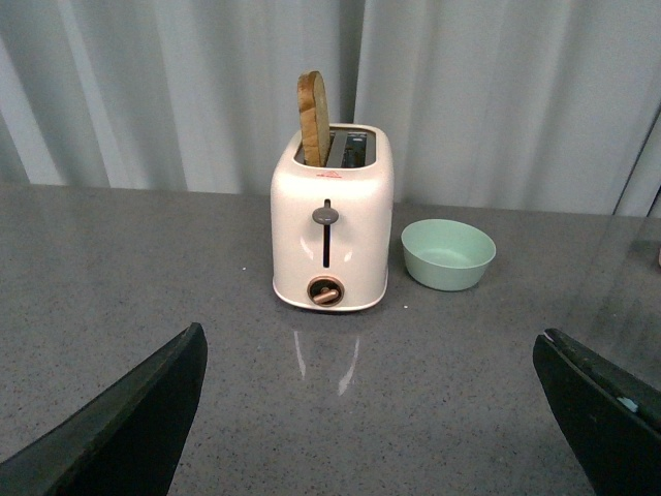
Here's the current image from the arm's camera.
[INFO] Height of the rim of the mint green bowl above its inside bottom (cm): 4 cm
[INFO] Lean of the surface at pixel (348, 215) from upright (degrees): 7 deg
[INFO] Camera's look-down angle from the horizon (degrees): 30 deg
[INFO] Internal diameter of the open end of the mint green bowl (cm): 11 cm
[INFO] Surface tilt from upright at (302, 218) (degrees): 1 deg
